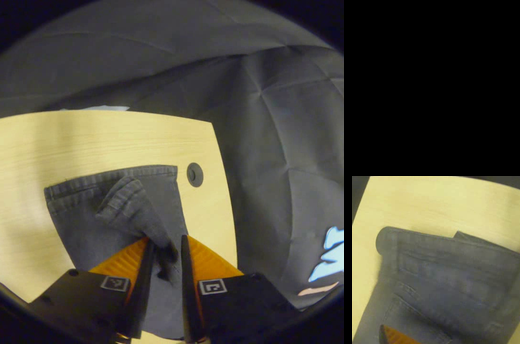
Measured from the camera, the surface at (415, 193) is 25.8 cm away.
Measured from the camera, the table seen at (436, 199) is 23.5 cm away.
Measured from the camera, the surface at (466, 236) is 20.2 cm away.
